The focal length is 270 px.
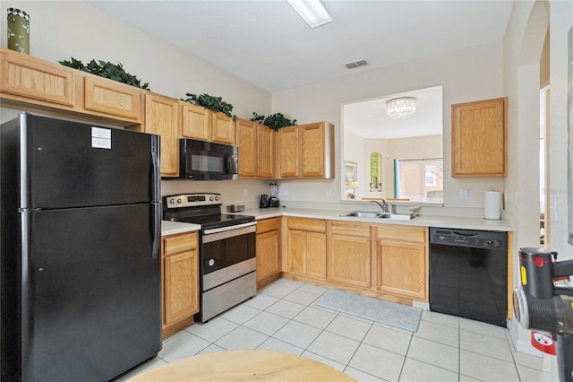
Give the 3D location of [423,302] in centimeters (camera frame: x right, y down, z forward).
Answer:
(138, 112, 275)

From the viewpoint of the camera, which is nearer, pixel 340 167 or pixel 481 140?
pixel 481 140

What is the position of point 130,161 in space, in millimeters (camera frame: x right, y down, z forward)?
(-1031, -192, 1811)

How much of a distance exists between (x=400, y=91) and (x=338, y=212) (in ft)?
5.67

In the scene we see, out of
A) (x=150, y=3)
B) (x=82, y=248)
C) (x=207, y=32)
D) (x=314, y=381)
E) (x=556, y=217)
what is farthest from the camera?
(x=207, y=32)

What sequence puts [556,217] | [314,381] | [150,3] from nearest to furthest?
[314,381]
[556,217]
[150,3]

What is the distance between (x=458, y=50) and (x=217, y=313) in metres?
3.81

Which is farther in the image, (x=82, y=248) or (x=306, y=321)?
(x=306, y=321)

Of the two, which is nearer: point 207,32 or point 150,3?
point 150,3

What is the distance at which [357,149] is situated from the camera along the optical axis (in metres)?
8.20

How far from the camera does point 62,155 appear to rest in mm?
1516

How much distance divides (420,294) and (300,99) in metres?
3.08

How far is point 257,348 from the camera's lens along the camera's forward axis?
213 cm

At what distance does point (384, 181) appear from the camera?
9055 mm

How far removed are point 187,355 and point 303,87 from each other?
3.68 metres

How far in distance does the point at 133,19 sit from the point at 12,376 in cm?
281

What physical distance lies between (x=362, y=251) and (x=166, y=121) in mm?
2431

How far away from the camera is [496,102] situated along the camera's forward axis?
264cm

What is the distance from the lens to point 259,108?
14.0 feet

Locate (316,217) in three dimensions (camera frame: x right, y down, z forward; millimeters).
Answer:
(361, 318, 3303)

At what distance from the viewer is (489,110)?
2670 millimetres

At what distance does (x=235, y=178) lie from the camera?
10.5 ft

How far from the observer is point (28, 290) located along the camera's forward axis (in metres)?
1.41
